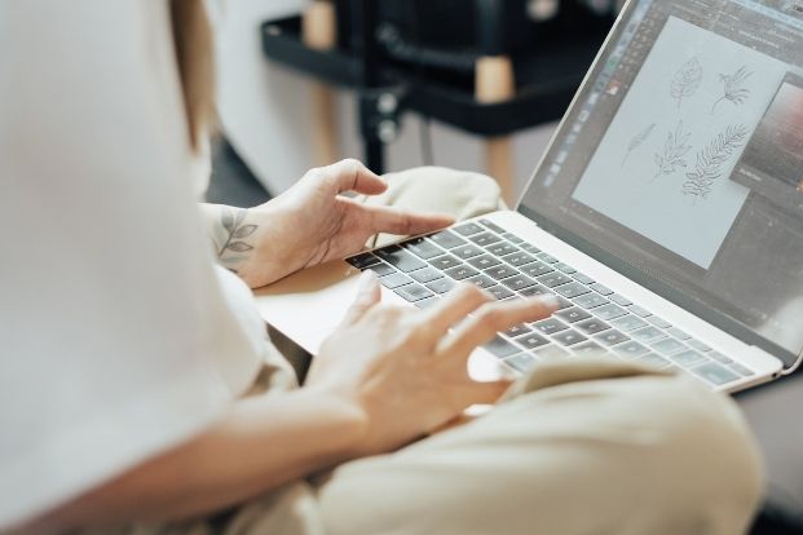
Pick the farther one: pixel <371, 399> or the laptop keyboard at <537, 278>. Format: JSON
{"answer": "laptop keyboard at <537, 278>"}

Depth of pixel <784, 1> from the viewer, in meters? Format: JSON
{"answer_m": 1.3}

Please tell me the depth of pixel <709, 468> as seen from the camera. I need it in meters. Format: JSON
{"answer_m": 1.0}

i need the depth for pixel <248, 237>
I need it in meters. Format: JSON
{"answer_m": 1.3}

Give an estimate of the distance between the laptop keyboard at <537, 278> and pixel <248, 237>. I need it in meters. Format: JSON
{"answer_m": 0.2}

From pixel <784, 1>, how far is pixel <709, 468>, in meters? Format: JSON
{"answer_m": 0.4}

